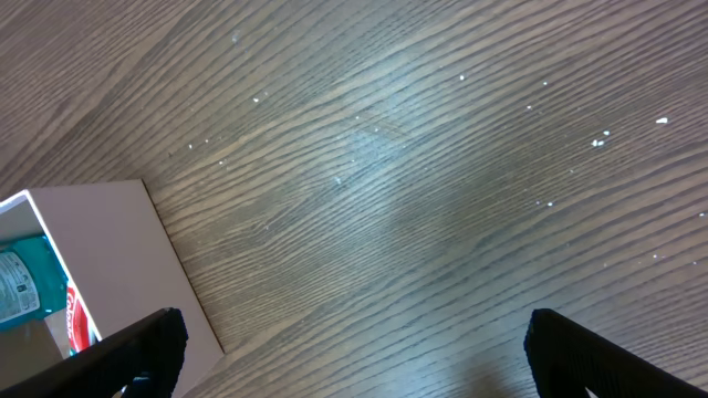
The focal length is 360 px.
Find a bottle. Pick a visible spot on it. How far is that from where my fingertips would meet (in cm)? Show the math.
Where the fingertips would meet: at (350, 329), depth ~ 9.5 cm
Bottle: at (33, 278), depth ~ 32.6 cm
Ahead = object depth - fingertip depth = 32.6 - 9.5 = 23.1 cm
Right of the fingertips ~ -29.0 cm
Down from the fingertips ~ 3.9 cm
Distance = sqrt(ahead**2 + right**2 + down**2) = sqrt(23.1**2 + (-29.0)**2 + 3.9**2) = 37.3 cm
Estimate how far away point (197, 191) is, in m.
0.328
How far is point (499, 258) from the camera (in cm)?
28.2
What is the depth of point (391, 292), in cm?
30.3
